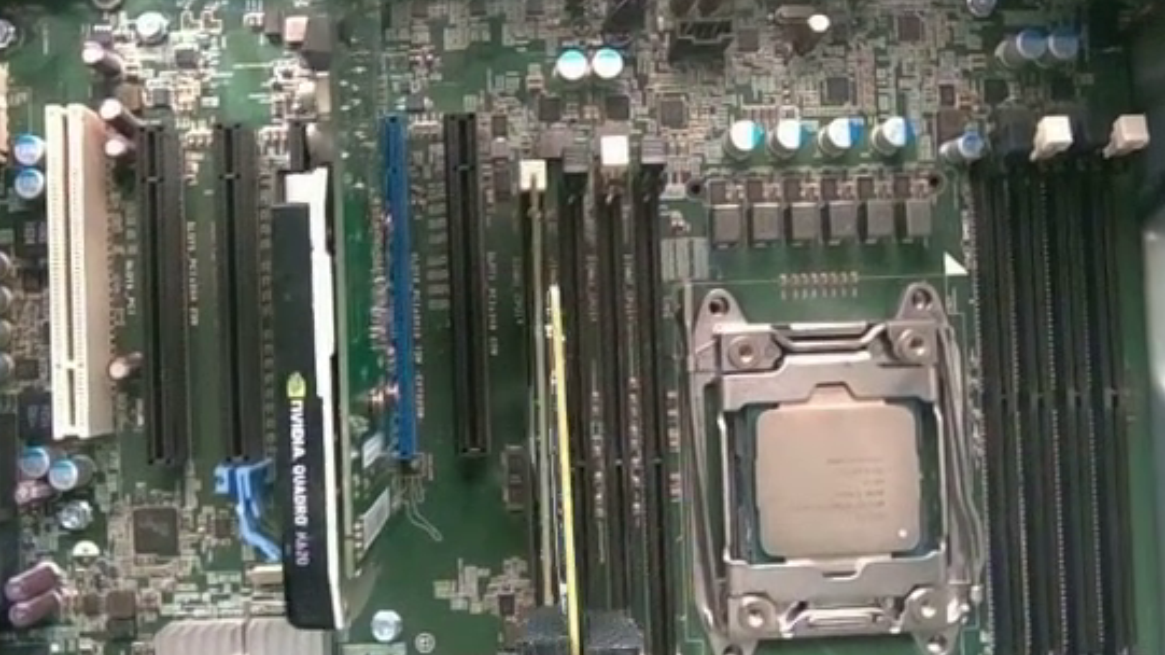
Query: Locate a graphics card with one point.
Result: (313, 416)
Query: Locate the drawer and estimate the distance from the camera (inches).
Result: I can't spot any drawer.
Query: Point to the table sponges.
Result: The camera can't see the table sponges from here.
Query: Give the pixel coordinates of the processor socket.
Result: (825, 470)
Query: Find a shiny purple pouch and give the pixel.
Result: I can't spot any shiny purple pouch.
